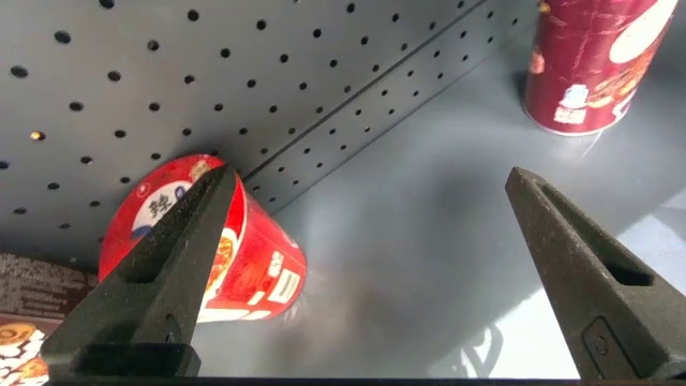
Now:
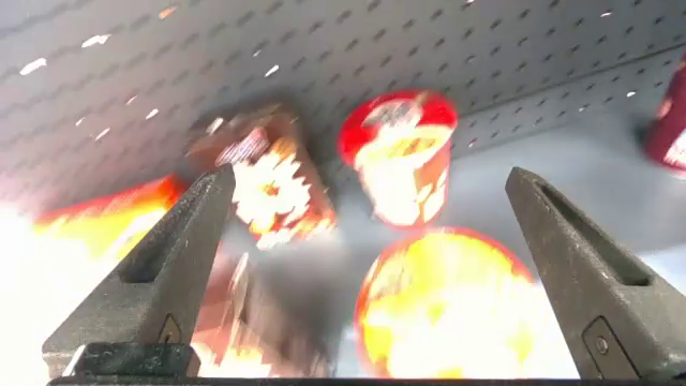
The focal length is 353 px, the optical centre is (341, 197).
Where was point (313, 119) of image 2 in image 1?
[68, 239]
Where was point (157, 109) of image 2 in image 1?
out of view
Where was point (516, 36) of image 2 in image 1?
[301, 33]
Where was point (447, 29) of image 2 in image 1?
[185, 61]
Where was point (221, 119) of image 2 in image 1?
out of view
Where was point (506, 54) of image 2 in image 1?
[301, 59]
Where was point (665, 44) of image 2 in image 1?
out of view
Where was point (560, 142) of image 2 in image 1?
[423, 133]
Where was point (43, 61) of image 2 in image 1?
out of view
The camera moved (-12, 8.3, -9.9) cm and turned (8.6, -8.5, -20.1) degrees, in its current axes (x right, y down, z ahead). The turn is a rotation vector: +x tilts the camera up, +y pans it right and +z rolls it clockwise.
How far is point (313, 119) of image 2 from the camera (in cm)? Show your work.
Match in image 1: (68, 239)
Lens distortion: small
Corrected for the turn = (68, 239) rotated by (-8.6, 8.5, 20.1) degrees = (134, 206)
Disparity in x = 134 - 313 = -179 px
Pixels from centre = 134 - 341 = -207 px
Depth = (focal length · move right - pixels from centre · move ahead) / disparity = (353 · (-12) - (-207) · (-9.9)) / (-179) = (-4236 - 2049.3) / (-179) = -6285.3 / (-179) = 35.1 cm
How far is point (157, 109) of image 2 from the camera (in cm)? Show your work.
Match in image 1: out of view, so can't triangulate
Estimated depth ≈ 32.0 cm
